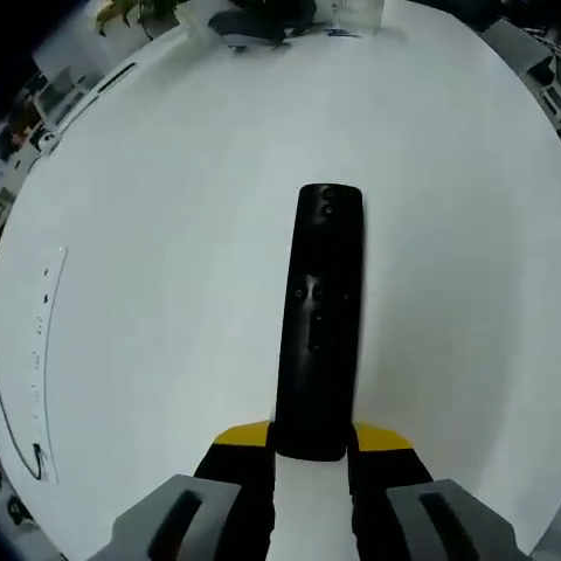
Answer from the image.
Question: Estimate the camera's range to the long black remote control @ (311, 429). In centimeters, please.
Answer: 11

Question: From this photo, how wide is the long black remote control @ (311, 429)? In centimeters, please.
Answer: 4

